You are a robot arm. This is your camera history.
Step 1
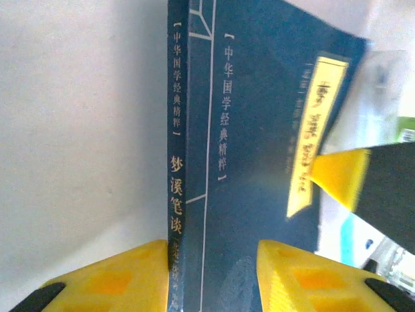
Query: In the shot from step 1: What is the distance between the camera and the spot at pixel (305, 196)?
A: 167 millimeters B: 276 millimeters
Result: A
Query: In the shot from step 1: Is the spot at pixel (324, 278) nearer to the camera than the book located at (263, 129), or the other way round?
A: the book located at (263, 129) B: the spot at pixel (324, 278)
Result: B
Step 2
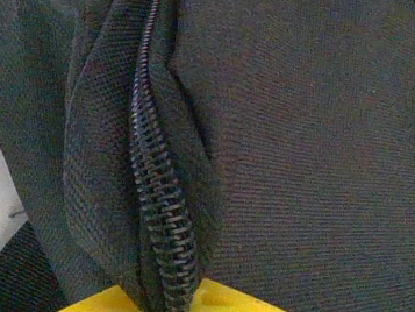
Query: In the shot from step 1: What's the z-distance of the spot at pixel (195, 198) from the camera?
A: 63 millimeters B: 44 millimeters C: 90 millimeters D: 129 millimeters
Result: C
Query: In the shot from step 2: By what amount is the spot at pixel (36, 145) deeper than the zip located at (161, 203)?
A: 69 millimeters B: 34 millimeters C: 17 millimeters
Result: B
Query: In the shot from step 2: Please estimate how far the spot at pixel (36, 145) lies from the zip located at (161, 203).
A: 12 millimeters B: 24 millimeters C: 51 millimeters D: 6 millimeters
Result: C
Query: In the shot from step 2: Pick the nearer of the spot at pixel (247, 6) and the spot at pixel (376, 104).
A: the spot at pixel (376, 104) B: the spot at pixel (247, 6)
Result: B
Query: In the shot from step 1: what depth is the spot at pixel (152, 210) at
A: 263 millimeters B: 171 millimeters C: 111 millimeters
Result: C
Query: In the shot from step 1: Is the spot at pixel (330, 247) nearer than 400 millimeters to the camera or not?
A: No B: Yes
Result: B
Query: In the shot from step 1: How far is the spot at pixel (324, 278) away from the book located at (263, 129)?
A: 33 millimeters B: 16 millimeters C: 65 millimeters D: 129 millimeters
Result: C
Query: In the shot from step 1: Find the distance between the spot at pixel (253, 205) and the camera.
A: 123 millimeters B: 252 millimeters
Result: A
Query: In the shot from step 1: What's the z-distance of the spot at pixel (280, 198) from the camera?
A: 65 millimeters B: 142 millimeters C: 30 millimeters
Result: B
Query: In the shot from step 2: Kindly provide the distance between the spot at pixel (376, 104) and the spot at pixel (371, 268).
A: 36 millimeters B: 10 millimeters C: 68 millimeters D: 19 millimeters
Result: C
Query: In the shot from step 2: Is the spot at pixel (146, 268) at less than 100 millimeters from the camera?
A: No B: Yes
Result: B
